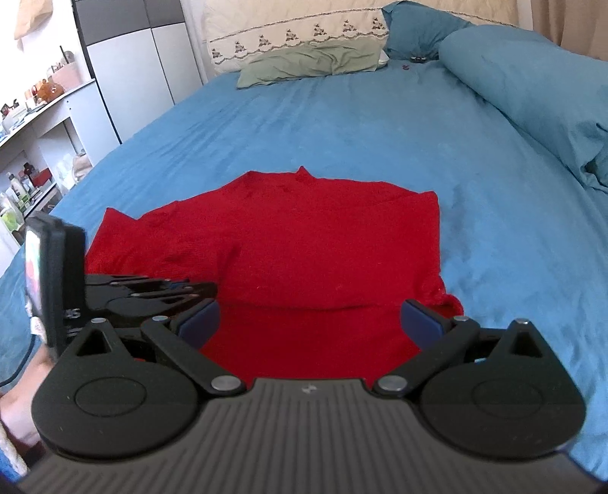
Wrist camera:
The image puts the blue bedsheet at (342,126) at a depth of 52.3 cm.
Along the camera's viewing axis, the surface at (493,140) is 38.4 cm out.
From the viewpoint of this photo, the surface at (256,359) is 19.8 cm away.
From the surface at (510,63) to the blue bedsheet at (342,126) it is 40.9 cm.
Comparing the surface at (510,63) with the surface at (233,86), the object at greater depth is the surface at (233,86).
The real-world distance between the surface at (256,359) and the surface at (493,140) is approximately 47.4 cm.
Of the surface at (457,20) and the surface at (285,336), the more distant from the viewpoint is the surface at (457,20).
